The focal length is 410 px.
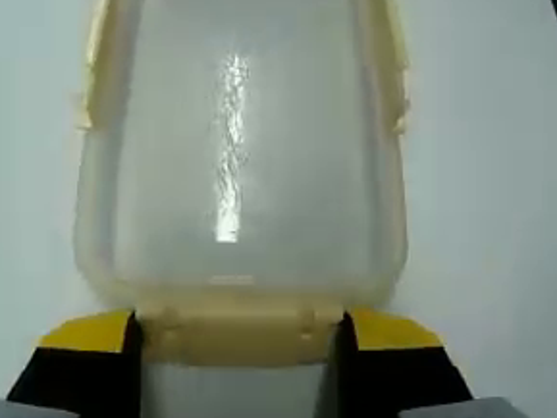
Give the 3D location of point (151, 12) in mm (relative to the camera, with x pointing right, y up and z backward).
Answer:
(-49, 74, -138)

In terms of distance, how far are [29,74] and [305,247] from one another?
0.426 feet

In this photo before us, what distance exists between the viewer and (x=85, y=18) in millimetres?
146

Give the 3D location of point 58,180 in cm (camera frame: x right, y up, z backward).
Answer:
(-8.1, 0.8, -13.6)

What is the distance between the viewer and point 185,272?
0.12 m

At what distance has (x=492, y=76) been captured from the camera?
155 millimetres

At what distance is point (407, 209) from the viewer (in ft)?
0.47

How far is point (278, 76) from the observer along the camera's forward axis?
0.449ft

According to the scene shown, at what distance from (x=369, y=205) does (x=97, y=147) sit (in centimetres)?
9.6

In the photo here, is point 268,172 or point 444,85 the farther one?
point 444,85

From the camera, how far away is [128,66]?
0.14 meters

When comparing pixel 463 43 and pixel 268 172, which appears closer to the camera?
pixel 268 172

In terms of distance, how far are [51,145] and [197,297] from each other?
0.08 m

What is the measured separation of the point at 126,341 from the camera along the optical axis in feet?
0.32

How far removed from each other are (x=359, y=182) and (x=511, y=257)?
7.2 cm

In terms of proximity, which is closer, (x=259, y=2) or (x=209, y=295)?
(x=209, y=295)

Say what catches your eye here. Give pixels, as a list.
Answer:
- clear plastic container (236,110)

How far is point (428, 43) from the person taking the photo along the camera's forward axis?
155 millimetres
